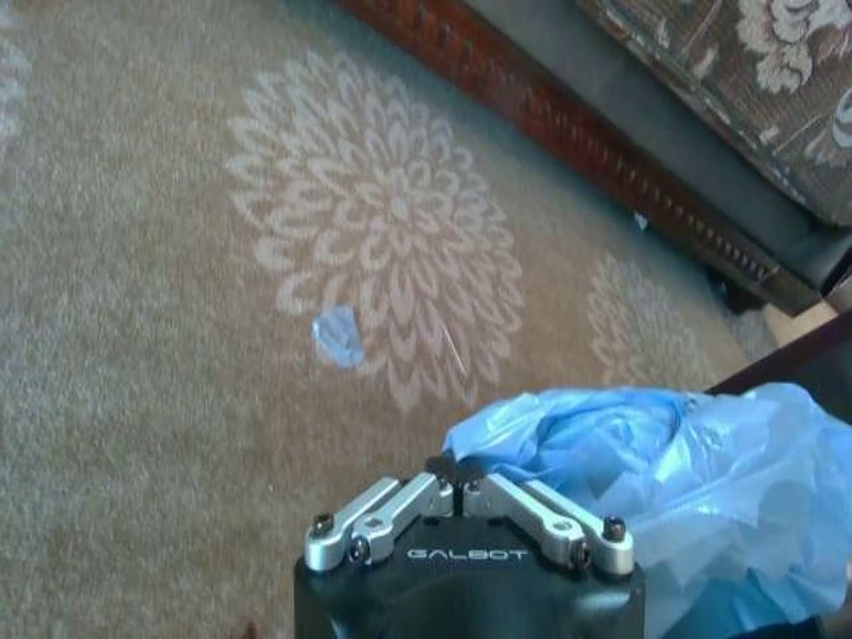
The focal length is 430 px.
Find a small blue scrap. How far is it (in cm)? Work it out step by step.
Pixel: (336, 333)
Endpoints: (318, 343), (358, 332)
Size in the image = √((358 - 318)² + (343 - 332)²) = 41 px
True size ≈ 4.6 cm
Depth = focal length · true size / size in the image = 430 · 4.6 / 41 = 48.2 cm
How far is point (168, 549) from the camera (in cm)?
31.9
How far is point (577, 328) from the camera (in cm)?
73.9
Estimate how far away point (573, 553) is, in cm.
11.9
